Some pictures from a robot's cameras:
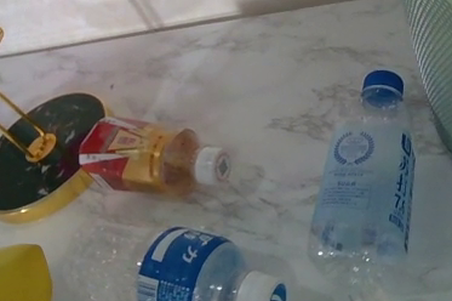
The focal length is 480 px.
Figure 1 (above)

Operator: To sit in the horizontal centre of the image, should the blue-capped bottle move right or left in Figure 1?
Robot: left
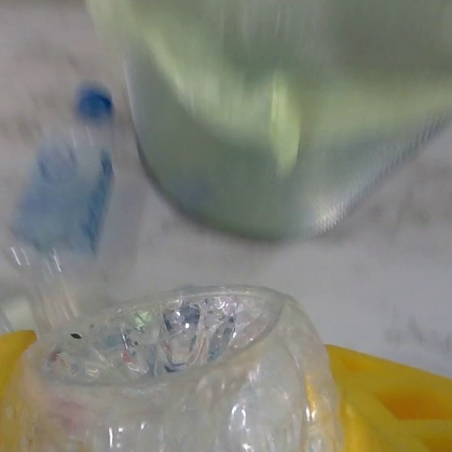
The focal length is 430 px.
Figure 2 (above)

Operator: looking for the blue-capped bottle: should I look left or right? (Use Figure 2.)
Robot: left
